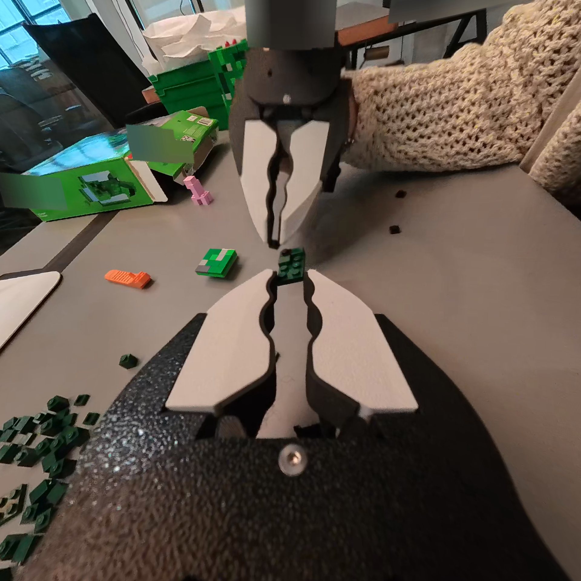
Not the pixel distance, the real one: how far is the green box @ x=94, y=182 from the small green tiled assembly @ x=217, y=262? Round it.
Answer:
Around 32 centimeters.
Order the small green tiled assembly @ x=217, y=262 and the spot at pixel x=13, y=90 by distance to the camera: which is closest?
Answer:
The small green tiled assembly @ x=217, y=262.
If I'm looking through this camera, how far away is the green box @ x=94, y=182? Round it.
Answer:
Around 39 centimeters.
